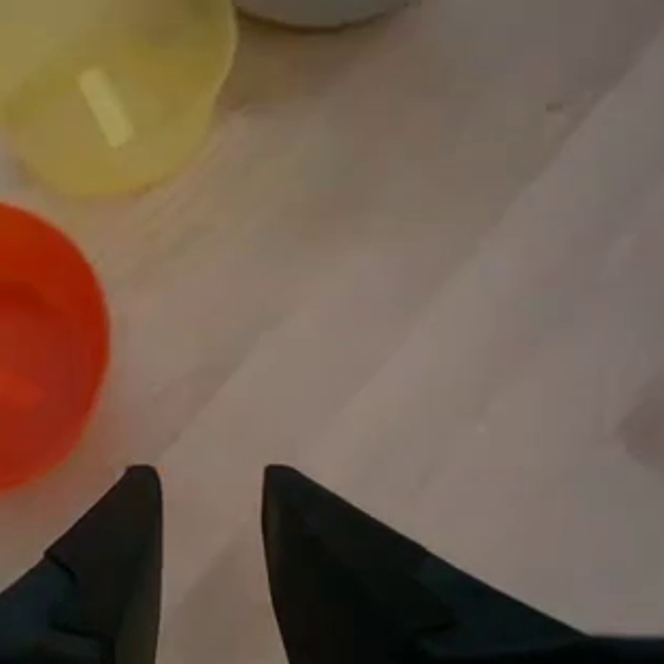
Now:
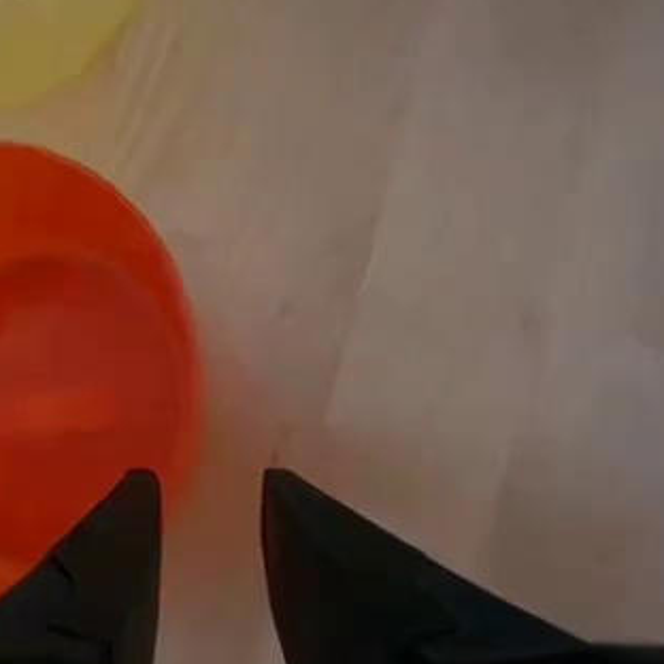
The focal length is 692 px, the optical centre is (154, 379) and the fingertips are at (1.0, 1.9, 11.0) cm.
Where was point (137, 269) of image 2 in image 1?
[84, 322]
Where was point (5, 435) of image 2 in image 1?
out of view
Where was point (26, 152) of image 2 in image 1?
[46, 227]
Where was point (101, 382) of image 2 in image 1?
[31, 383]
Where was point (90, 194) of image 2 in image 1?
[75, 267]
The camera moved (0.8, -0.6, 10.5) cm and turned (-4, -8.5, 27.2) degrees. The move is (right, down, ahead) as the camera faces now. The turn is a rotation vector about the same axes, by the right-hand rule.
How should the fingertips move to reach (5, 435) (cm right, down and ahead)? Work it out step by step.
Same point in image 1: out of view, so can't triangulate
Depth ≈ 20.3 cm
Right of the camera = (x - centre x) × depth / focal length = (5 - 154) × 20.3 / 692 = -4.4 cm
Down from the camera = (y - centre y) × depth / focal length = (435 - 379) × 20.3 / 692 = 1.6 cm
From the fingertips = (right, down, depth) - fingertips = (-4.4, 1.6, 20.3) - (1.0, 1.9, 11.0) = (-5.4, -0.3, 9.3) cm
Would the fingertips close on that exact spot? no
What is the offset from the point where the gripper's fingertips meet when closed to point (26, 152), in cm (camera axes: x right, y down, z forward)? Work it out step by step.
Same point in image 1: (46, 227)
Lens distortion: small
Without the rotation = (46, 227) rotated by (4, 8.5, -27.2) degrees = (77, 223)
Parallax in y = 223 - 152 = 71 px
Pixels from centre = 223 - 379 = -156 px
Depth = (focal length × move down - pixels from centre × move ahead) / parallax = (692 × (-0.6) - (-156) × 10.5) / 71 = (-415.2 - (-1638)) / 71 = 1222.8 / 71 = 17.2 cm
Right of the camera = (x - centre x) × depth / focal length = (26 - 154) × 17.2 / 692 = -3.2 cm
Down from the camera = (y - centre y) × depth / focal length = (152 - 379) × 17.2 / 692 = -5.6 cm
From the fingertips = (right, down, depth) - fingertips = (-3.2, -5.6, 17.2) - (1.0, 1.9, 11.0) = (-4.2, -7.5, 6.2) cm
Would the fingertips close on that exact spot? no
